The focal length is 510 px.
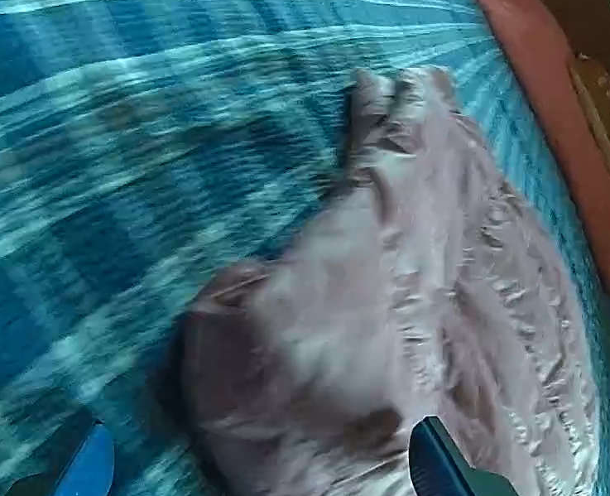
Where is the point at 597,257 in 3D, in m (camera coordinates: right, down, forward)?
(0.862, 0.007, 1.338)

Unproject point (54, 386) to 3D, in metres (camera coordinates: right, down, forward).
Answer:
(-0.062, 0.033, 0.113)

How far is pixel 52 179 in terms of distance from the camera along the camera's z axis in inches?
5.15

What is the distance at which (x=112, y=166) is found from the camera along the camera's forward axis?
0.489ft

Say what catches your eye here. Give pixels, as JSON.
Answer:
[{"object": "pink jacket", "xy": [396, 344]}]

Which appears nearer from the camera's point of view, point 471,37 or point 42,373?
point 42,373

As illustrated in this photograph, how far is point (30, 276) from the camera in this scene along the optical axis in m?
0.118

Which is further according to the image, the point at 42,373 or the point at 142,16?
the point at 142,16

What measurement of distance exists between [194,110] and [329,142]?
0.291ft

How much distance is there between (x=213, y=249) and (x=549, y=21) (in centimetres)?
163.7

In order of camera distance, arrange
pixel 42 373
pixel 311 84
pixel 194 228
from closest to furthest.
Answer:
1. pixel 42 373
2. pixel 194 228
3. pixel 311 84

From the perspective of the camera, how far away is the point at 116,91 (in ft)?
0.521

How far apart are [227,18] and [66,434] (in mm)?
192

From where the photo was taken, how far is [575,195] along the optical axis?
1272 mm

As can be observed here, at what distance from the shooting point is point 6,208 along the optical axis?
117 millimetres

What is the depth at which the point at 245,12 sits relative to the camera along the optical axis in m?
0.239

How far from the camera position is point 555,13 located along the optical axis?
1574 millimetres

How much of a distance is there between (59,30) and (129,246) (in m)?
0.079
